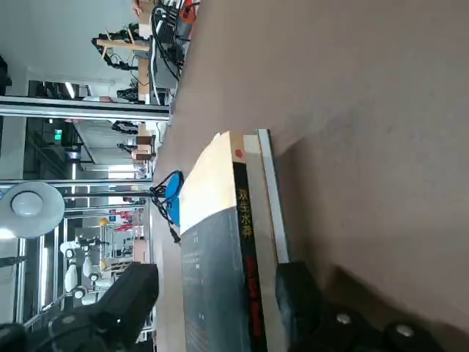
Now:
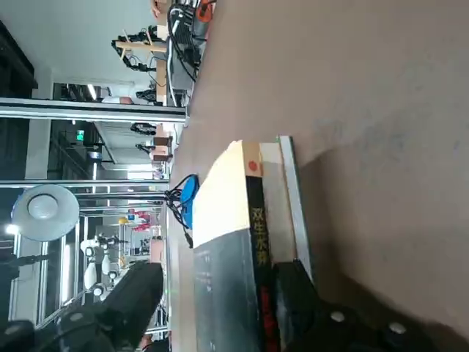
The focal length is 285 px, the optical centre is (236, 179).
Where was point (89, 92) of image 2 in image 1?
[66, 90]
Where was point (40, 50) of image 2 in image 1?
[13, 46]
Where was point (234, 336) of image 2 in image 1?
[220, 300]
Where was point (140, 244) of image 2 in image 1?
[122, 246]
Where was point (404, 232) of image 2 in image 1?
[356, 202]
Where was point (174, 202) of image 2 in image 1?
[159, 198]
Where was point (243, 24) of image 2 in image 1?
[225, 27]
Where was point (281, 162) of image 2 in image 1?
[260, 153]
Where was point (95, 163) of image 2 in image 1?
[74, 163]
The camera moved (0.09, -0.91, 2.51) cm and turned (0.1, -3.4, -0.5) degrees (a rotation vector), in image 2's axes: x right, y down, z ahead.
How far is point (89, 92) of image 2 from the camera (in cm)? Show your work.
In image 1: (66, 90)
Lens distortion: small
Without the rotation = (66, 90) rotated by (-0.1, 3.4, 0.5) degrees = (89, 92)
Parallax in x = 89 − 89 = 0 px, too small to triangulate
Depth by eye ≈ 563.3 cm
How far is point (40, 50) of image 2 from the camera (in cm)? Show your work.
In image 1: (13, 46)
Lens distortion: small
Without the rotation = (13, 46) rotated by (-0.1, 3.4, 0.5) degrees = (40, 50)
Parallax in x = 40 − 40 = 0 px, too small to triangulate
Depth by eye ≈ 468.9 cm
